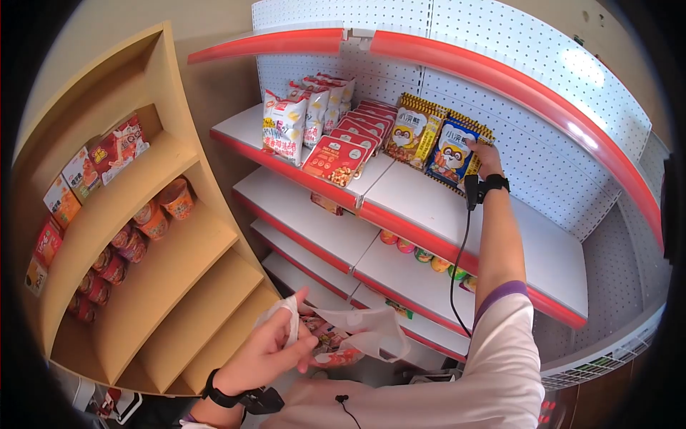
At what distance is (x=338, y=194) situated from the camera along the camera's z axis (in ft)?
1.580

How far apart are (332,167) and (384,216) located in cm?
16.5

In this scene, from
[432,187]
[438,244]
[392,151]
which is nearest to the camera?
[438,244]

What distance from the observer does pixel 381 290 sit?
2.099 ft

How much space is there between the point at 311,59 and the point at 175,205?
67.8 cm

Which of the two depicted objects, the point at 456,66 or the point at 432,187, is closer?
the point at 456,66

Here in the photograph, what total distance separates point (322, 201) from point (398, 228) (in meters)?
0.447

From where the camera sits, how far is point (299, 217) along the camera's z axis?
2.791 feet

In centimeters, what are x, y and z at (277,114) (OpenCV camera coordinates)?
(-14.9, -21.6, 44.7)

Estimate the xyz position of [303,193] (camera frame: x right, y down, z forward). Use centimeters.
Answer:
(-16.5, -6.8, 88.4)

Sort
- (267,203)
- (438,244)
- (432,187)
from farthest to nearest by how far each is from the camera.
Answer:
(267,203) > (432,187) > (438,244)

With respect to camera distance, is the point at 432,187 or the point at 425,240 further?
the point at 432,187

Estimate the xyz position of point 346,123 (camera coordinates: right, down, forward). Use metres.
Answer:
(0.007, -0.236, 0.569)

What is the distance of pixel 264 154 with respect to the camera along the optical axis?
577 mm

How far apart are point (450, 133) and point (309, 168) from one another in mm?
357

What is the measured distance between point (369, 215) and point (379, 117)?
0.300 metres

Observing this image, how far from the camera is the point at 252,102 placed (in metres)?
0.852

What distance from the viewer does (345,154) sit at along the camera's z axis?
509 millimetres

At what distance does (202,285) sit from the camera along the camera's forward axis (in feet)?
2.410

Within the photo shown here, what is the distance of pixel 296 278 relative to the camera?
1290 mm

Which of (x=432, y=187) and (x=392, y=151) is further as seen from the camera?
(x=392, y=151)

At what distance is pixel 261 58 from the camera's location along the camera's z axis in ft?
2.280

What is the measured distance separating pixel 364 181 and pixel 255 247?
105.9 centimetres
